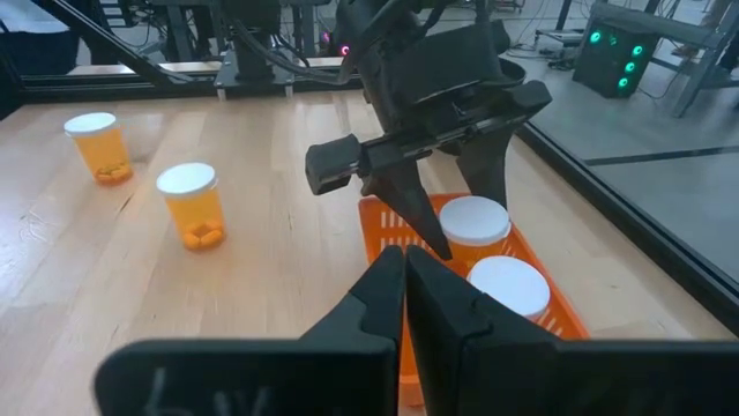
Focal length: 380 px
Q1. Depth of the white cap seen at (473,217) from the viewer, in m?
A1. approx. 0.260 m

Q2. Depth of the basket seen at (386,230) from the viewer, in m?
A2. approx. 0.307 m

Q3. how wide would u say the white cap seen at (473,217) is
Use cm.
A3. approx. 4.7 cm

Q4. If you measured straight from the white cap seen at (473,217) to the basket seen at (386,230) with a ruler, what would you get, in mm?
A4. approx. 76 mm

